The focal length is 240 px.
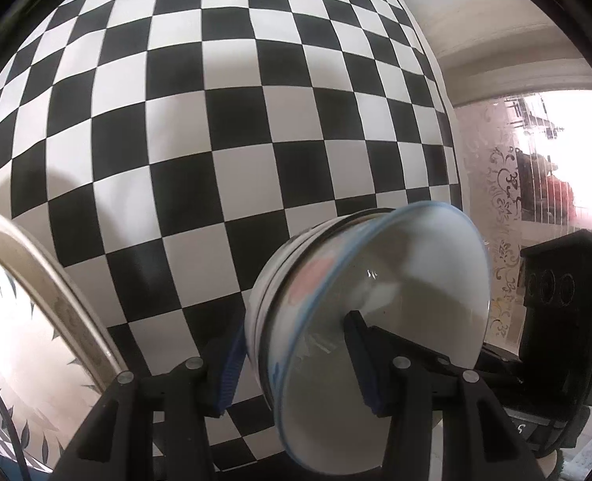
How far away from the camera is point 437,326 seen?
0.127 meters

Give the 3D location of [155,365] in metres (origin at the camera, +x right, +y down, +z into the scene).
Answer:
(-0.090, 0.079, 0.120)

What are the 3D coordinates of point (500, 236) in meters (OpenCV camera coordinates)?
(0.345, -0.013, 0.300)

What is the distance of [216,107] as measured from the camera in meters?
0.125

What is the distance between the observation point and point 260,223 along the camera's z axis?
14.3 cm

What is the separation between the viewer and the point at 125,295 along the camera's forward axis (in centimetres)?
11.2

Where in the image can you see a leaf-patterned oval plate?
(27, 320)

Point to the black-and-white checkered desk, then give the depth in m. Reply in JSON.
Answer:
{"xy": [255, 123], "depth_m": 0.136}

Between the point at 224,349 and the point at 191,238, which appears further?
the point at 191,238

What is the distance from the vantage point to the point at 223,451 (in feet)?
0.463

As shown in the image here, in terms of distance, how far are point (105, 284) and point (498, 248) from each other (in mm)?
502

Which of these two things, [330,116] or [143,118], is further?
[330,116]

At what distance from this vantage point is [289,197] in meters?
0.150

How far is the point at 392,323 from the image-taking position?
0.470 feet

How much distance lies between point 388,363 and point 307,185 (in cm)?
11.6

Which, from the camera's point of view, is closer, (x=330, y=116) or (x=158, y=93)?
(x=158, y=93)

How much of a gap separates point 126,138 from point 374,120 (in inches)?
7.06

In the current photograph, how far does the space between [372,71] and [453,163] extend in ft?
0.466

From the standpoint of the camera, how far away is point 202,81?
0.388ft
